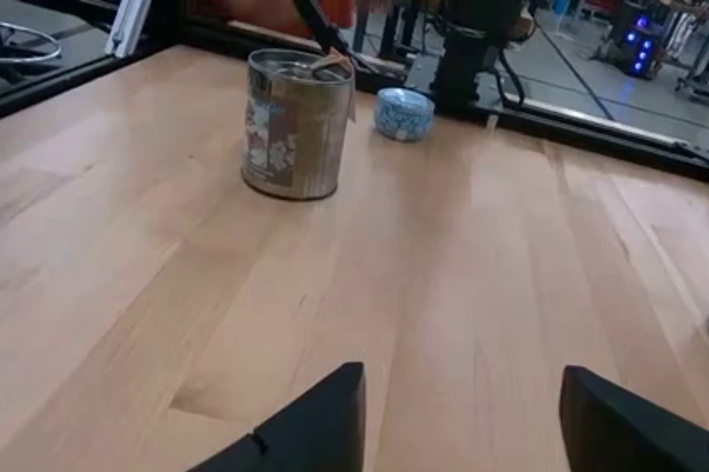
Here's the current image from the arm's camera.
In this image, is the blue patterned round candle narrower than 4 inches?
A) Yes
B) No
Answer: A) Yes
